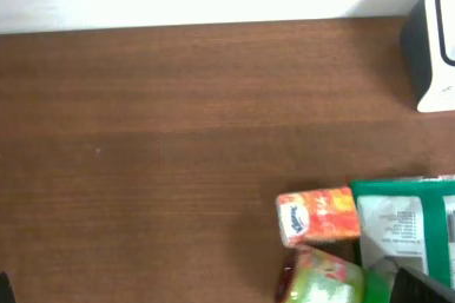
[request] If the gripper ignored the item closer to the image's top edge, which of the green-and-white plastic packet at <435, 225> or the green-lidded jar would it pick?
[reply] the green-lidded jar
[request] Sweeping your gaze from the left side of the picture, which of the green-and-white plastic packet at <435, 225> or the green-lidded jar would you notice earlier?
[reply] the green-lidded jar
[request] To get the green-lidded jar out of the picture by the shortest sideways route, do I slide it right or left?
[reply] right
